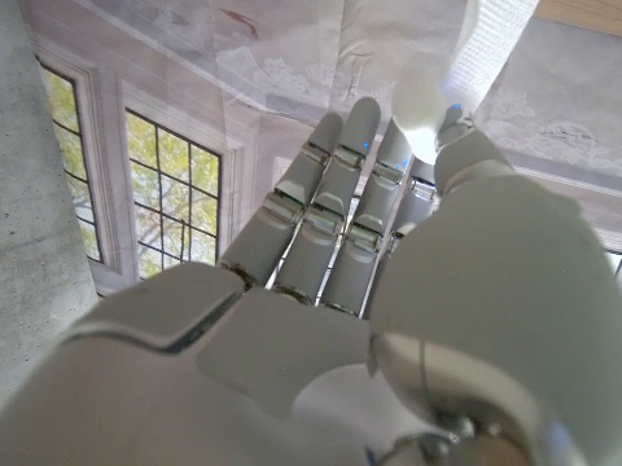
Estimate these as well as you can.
estimated depth of point (61, 271) ... 76.6 centimeters
3D distance between point (64, 29) and point (302, 131) ... 37.9 centimeters
point (244, 22)/point (223, 210) closer to camera ... Point (244, 22)
depth at point (302, 131) ... 48.2 centimeters
point (64, 29) depth from viewpoint ... 50.5 centimeters
